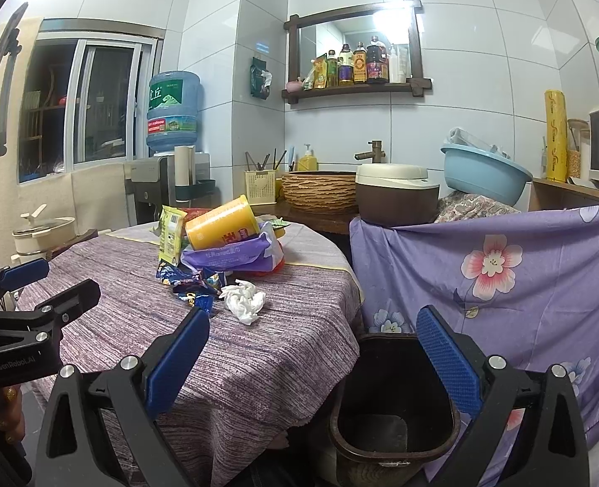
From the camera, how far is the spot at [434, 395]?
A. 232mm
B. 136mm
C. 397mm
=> C
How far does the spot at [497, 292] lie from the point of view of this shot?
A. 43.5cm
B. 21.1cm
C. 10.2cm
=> A
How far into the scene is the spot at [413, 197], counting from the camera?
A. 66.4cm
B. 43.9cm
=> A
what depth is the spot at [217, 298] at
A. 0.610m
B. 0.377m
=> B
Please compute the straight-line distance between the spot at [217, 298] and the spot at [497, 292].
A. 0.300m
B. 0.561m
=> B
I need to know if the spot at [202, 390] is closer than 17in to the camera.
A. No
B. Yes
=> B
